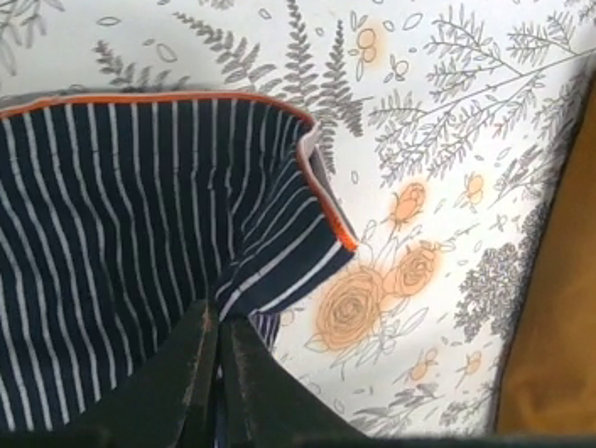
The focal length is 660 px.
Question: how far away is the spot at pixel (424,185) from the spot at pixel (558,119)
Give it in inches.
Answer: ~3.7 inches

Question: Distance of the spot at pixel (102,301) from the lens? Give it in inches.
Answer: The spot at pixel (102,301) sits about 8.7 inches away.

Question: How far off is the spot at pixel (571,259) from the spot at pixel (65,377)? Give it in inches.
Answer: Best guess: 10.8 inches.

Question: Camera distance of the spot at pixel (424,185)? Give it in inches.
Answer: 12.5 inches, roughly.

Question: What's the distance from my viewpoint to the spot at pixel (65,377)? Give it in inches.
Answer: The camera is 8.6 inches from the spot at pixel (65,377).

